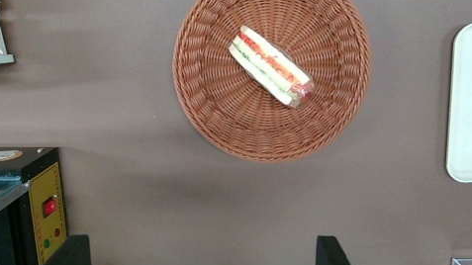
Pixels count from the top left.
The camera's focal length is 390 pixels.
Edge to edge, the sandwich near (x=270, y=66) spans 5.1 cm.
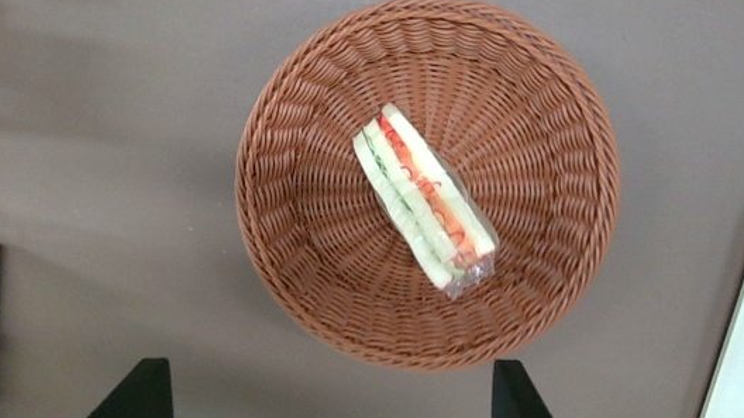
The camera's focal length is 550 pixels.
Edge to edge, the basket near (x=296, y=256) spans 29.0 cm.
